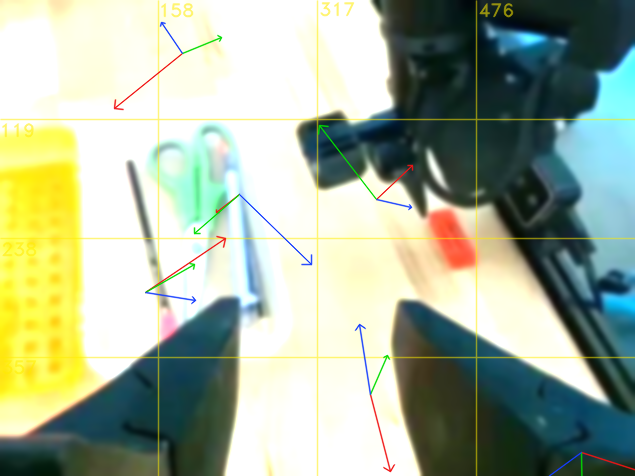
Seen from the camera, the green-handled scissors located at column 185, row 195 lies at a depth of 44 centimetres.
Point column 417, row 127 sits 35 centimetres from the camera.
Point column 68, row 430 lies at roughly 6 centimetres from the camera.
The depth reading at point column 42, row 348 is 38 centimetres.
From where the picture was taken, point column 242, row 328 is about 41 centimetres away.
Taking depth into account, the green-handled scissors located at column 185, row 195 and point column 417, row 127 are 19 centimetres apart.
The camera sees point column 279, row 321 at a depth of 40 centimetres.
